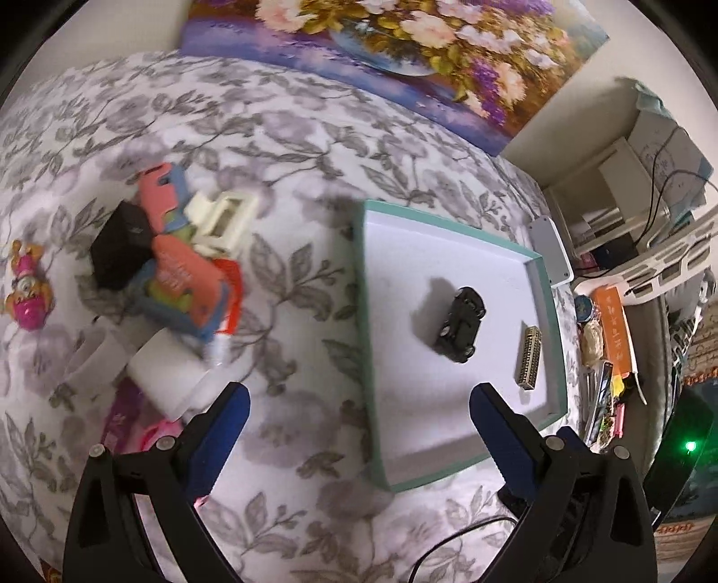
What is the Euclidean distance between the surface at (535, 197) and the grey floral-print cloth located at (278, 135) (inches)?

It's about 20.4 inches.

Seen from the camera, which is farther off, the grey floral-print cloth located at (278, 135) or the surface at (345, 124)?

It's the surface at (345, 124).

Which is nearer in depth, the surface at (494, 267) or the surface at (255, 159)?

Pretty sure it's the surface at (255, 159).

